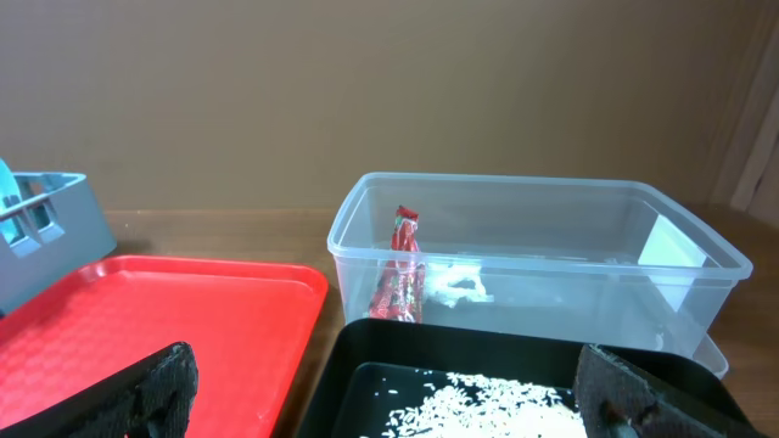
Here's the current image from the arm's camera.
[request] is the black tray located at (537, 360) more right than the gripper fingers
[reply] Yes.
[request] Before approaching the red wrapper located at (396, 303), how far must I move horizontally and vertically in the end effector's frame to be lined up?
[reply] 0.3 inches to the right; 4.9 inches down.
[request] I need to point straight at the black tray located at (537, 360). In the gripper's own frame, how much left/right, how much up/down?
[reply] 4.6 inches to the right; 6.2 inches down.
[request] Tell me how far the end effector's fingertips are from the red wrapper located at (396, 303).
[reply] 8.9 inches.
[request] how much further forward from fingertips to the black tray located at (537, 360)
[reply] 6.3 inches.
